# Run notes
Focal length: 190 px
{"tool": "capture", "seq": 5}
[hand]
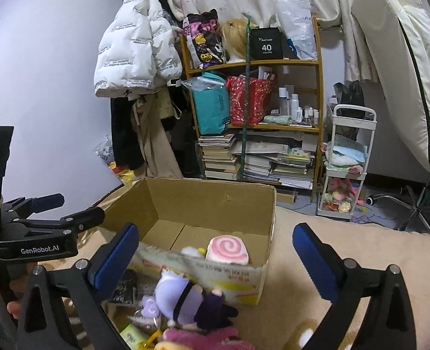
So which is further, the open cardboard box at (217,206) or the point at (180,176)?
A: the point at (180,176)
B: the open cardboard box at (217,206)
A
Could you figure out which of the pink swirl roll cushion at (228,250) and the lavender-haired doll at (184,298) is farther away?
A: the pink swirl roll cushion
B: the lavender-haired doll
A
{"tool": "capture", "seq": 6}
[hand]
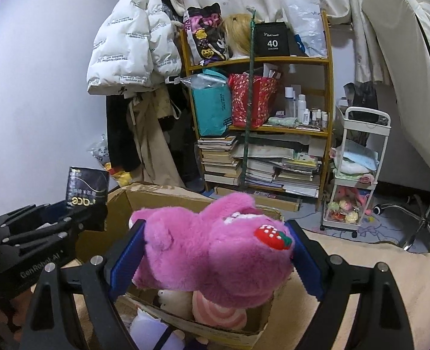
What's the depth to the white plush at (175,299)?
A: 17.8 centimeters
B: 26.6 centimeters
A
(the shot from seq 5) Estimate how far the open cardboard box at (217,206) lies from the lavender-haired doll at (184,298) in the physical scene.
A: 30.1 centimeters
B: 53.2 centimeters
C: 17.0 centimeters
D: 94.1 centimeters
C
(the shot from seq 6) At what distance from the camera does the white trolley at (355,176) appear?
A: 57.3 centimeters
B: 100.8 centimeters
A
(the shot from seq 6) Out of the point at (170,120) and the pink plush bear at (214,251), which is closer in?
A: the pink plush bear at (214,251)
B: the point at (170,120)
A
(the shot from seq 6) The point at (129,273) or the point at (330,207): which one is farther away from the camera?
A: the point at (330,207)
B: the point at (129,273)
A
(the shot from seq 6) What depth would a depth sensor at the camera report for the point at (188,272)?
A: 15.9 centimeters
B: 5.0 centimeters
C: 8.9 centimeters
C
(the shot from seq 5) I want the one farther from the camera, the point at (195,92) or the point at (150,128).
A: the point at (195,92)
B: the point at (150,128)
B
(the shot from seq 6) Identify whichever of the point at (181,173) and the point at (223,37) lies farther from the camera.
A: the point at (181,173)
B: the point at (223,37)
A
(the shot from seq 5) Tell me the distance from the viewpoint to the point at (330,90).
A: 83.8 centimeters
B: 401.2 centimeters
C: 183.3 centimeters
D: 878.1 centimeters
A
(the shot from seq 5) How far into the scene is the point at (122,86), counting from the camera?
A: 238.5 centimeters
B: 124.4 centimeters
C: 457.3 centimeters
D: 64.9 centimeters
D
